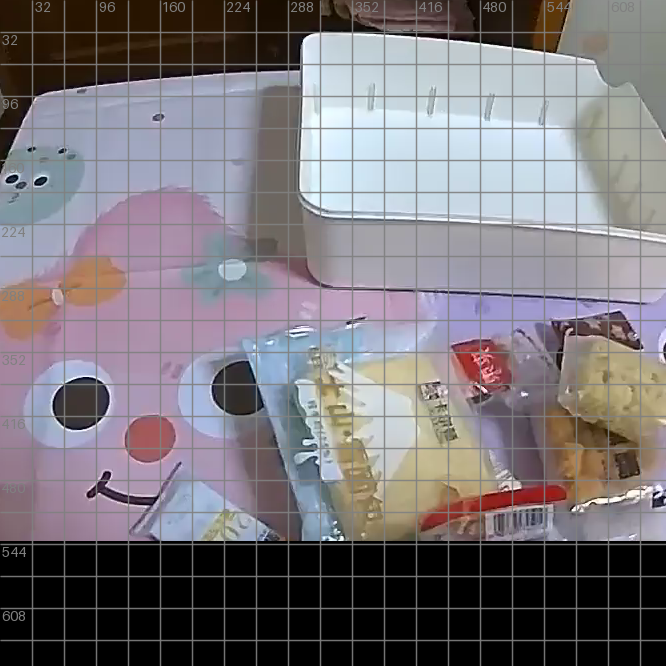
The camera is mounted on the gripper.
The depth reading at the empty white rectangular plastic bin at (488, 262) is 42.7 cm.
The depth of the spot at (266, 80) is 63.8 cm.
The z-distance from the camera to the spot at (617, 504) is 31.5 cm.
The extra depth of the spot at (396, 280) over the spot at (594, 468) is 11.6 cm.
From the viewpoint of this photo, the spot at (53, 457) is 35.7 cm away.
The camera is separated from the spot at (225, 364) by 41.0 cm.
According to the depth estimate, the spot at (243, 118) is 59.1 cm from the camera.
